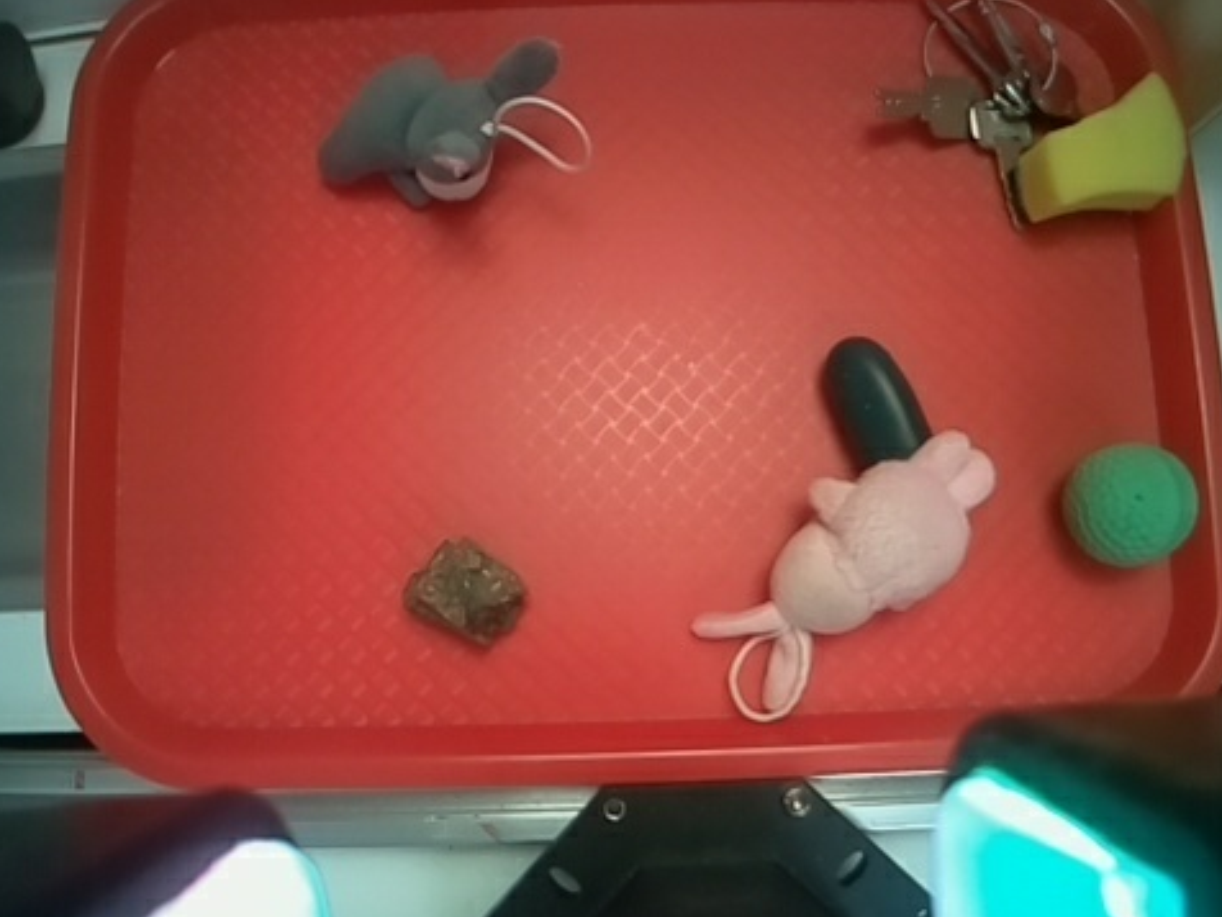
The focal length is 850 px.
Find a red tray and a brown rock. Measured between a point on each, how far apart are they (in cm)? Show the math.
Red tray: pixel (627, 296), depth ~ 30.1 cm
Brown rock: pixel (463, 592), depth ~ 28.4 cm
Offset across the image ~ 11.7 cm
Depth offset = 30.1 - 28.4 = 1.7 cm
Distance = sqrt(offset across the image**2 + depth offset**2) = sqrt(11.7**2 + 1.7**2) = 11.8 cm
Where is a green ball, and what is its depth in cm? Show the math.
Location: (1133, 502)
Edge pixels: (1061, 507), (1200, 507)
Size in pixels = 1200 - 1061 = 139 px
Actual size ~ 4.6 cm
Depth = focal length * actual size / size in pixels = 850 * 4.6 / 139 = 28.1 cm
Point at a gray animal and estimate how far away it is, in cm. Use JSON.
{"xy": [427, 127], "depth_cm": 28.5}
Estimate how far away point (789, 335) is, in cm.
30.0
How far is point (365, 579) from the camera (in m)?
0.293
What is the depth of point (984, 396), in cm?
29.8
